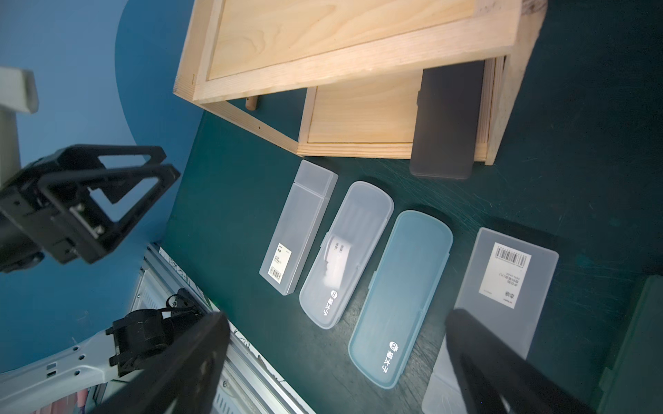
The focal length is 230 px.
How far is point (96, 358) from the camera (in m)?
0.37
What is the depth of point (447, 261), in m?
0.30
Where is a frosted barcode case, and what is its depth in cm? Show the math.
Pixel: (311, 188)
Endpoints: (274, 287), (320, 166)
Span in pixels = √((320 − 274)² + (287 − 166)²) = 129 px
Real span ≈ 21.3 cm
Distance = focal length × real span / span in pixels = 230 × 21.3 / 129 = 38.0 cm
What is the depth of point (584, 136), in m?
0.26
